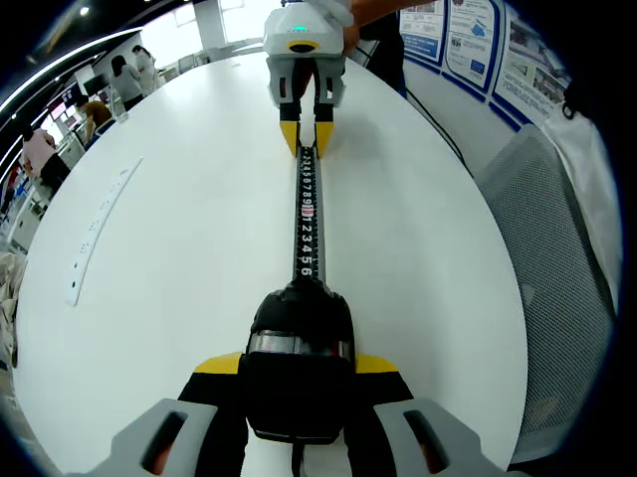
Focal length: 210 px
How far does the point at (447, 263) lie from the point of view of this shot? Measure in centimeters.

17.2 centimeters.

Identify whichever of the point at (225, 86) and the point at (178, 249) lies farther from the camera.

The point at (225, 86).

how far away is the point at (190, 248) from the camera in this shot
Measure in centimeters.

18.7 centimeters.

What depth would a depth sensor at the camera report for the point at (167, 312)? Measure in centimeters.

15.6 centimeters.

